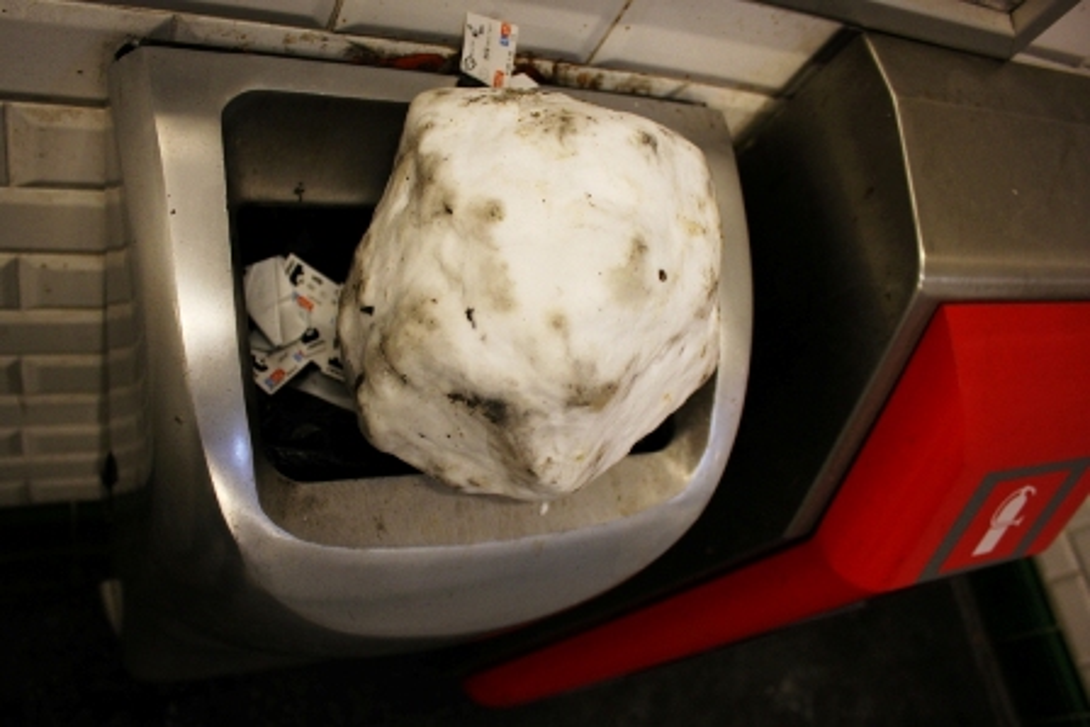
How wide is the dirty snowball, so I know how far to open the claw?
Somewhere near 23.4 centimeters.
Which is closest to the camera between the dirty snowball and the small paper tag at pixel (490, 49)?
It looks like the dirty snowball is nearer.
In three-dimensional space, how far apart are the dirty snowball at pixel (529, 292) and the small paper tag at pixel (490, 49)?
Close to 23.3 centimeters.
